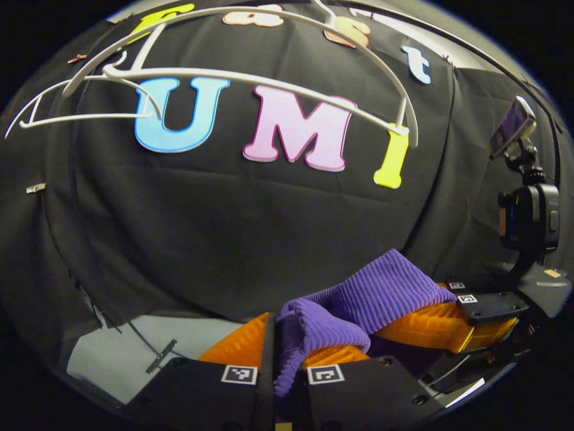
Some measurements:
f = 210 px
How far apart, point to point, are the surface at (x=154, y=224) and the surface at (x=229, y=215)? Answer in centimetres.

Approximately 29.0 centimetres.

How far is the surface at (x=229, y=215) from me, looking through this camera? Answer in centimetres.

About 68.2 centimetres from the camera.

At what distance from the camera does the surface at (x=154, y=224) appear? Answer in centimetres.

Its depth is about 62.7 centimetres.

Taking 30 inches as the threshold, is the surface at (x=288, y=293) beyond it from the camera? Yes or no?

Yes.

